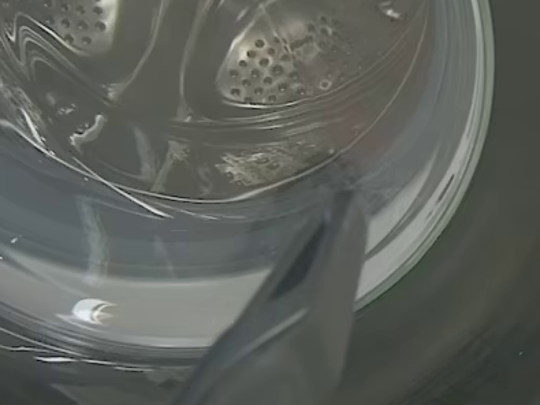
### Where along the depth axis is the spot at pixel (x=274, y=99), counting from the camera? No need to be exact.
41 cm

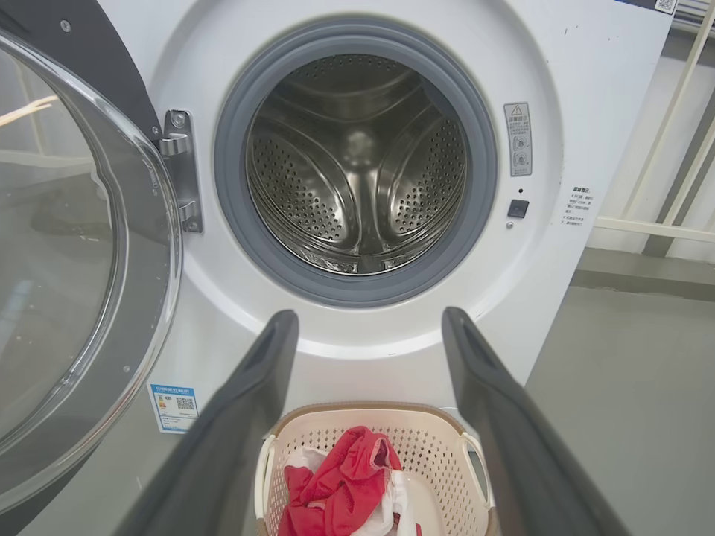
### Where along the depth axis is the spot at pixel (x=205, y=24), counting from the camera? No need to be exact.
38 cm

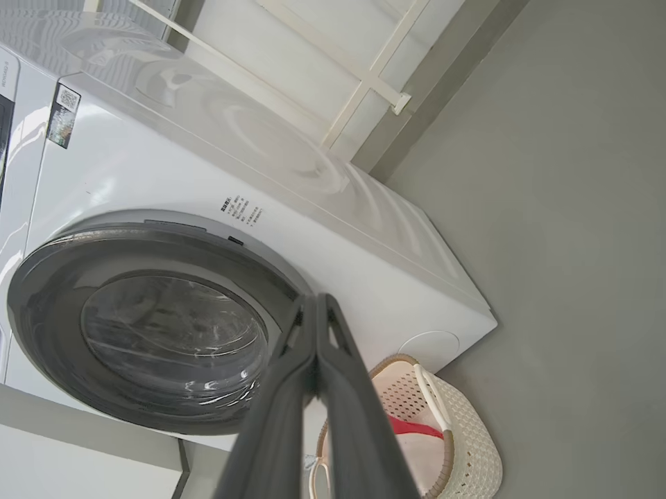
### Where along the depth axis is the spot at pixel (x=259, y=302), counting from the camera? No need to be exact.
46 cm

